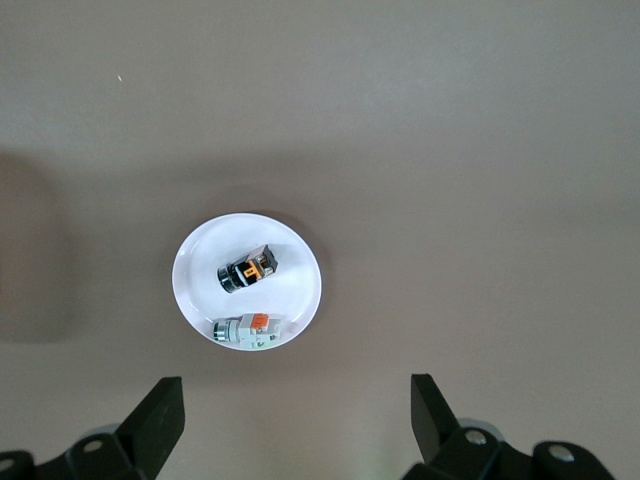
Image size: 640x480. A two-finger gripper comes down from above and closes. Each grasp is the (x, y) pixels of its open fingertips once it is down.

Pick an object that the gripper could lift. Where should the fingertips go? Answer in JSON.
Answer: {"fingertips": [[239, 248], [259, 283]]}

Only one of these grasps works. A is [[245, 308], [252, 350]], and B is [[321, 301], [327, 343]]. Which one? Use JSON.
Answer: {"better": "A", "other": "finger_hits_object"}

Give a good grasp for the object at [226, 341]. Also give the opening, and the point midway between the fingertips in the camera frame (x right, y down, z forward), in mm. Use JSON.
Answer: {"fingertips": [[254, 302], [261, 354]], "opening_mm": 77, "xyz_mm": [-83, 114, 507]}

